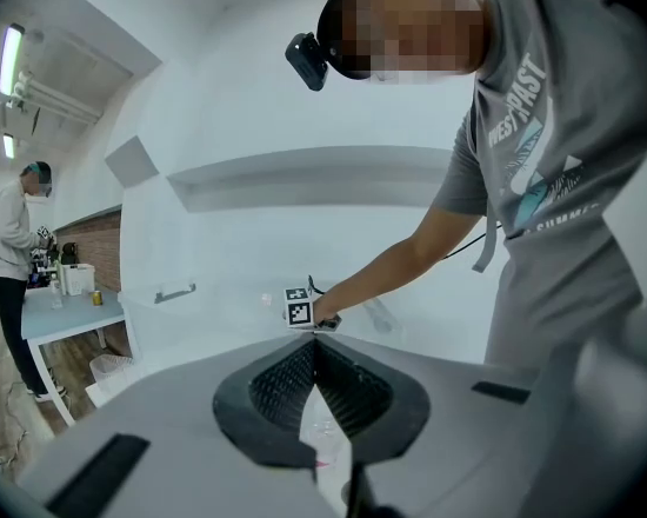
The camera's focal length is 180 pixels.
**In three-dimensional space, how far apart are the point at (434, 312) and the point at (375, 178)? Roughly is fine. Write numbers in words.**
Five hundred forty-six millimetres.

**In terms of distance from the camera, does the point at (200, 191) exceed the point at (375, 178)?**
Yes.

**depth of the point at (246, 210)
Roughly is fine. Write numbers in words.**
Six hundred seventy-seven millimetres.

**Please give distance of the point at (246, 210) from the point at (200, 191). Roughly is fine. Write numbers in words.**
Two hundred eighty-nine millimetres.

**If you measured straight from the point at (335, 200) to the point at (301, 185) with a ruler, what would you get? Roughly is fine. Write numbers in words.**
One hundred forty-four millimetres.

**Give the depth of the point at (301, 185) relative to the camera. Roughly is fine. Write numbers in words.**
Six hundred thirty-two millimetres.

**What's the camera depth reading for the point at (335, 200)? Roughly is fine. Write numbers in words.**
Six hundred twenty-one millimetres.

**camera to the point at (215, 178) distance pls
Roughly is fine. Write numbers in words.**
Six hundred fifty-seven millimetres.

